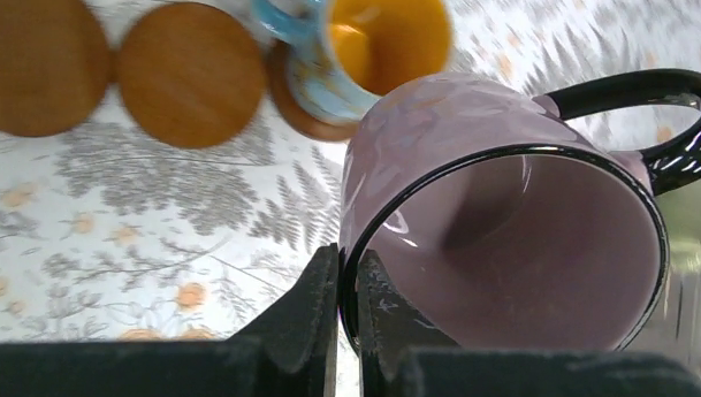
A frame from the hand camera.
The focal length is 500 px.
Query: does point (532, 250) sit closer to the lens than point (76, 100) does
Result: yes
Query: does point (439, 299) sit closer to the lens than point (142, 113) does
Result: yes
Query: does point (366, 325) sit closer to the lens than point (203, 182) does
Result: yes
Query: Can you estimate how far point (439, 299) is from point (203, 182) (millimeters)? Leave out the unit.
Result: 260
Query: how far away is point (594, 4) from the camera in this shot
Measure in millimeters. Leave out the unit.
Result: 494
